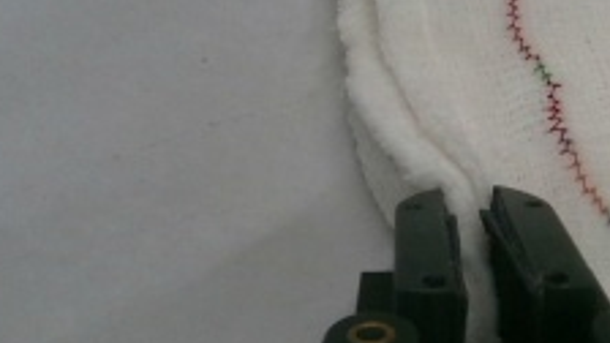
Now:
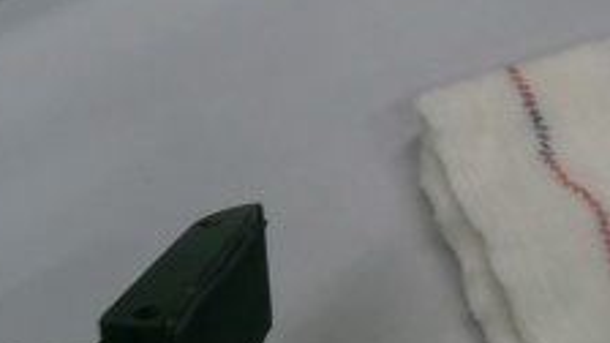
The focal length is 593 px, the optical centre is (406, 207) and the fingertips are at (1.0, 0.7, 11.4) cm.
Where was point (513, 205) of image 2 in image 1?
out of view
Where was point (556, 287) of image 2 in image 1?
[438, 21]
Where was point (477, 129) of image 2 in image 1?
out of view
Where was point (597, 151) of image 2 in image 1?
out of view
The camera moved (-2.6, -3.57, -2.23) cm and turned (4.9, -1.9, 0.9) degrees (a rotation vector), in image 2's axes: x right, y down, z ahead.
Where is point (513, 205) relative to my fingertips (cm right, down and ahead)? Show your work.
Same point in image 1: out of view, so can't triangulate
Depth: about 15.1 cm
Right of the camera = (x - centre x) * depth / focal length = (513 - 406) * 15.1 / 593 = 2.7 cm
Down from the camera = (y - centre y) * depth / focal length = (205 - 207) * 15.1 / 593 = -0.1 cm
Offset = (right, down, depth) - fingertips = (2.7, -0.1, 15.1) - (1.0, 0.7, 11.4) = (1.7, -0.8, 3.7) cm
Would the fingertips close on that exact spot? no
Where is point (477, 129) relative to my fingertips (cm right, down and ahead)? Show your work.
Same point in image 1: out of view, so can't triangulate
Depth: about 16.0 cm
Right of the camera = (x - centre x) * depth / focal length = (477 - 406) * 16.0 / 593 = 1.9 cm
Down from the camera = (y - centre y) * depth / focal length = (129 - 207) * 16.0 / 593 = -2.1 cm
Offset = (right, down, depth) - fingertips = (1.9, -2.1, 16.0) - (1.0, 0.7, 11.4) = (0.9, -2.8, 4.6) cm
Would the fingertips close on that exact spot? no
